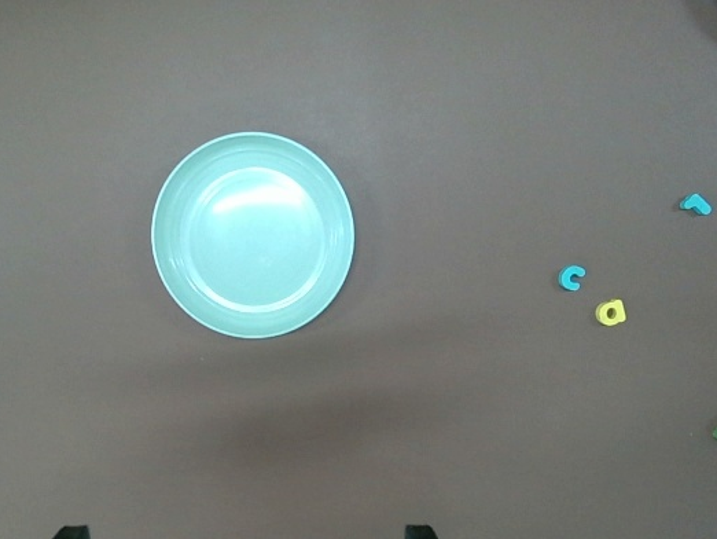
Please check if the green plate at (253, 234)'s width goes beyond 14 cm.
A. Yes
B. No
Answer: A. Yes
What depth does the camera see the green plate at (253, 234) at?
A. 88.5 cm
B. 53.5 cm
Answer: B. 53.5 cm
